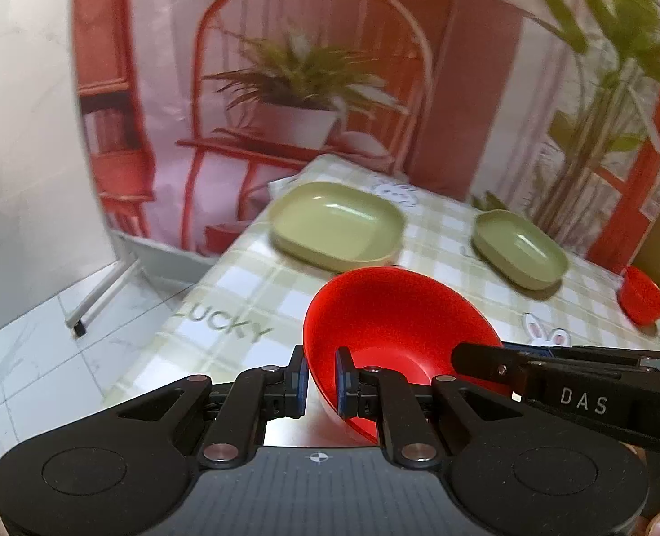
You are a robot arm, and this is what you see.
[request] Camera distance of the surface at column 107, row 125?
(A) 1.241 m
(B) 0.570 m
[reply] B
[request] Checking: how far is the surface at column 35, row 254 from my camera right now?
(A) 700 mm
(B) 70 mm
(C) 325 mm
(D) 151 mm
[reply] A
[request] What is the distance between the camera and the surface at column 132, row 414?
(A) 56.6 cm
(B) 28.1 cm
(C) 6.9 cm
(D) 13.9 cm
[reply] C
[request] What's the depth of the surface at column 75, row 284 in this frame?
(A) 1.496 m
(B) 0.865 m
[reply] B
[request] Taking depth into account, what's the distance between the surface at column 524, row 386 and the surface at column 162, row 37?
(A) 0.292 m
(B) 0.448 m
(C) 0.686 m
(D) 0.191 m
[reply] C
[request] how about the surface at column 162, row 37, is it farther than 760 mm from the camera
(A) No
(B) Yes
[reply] A
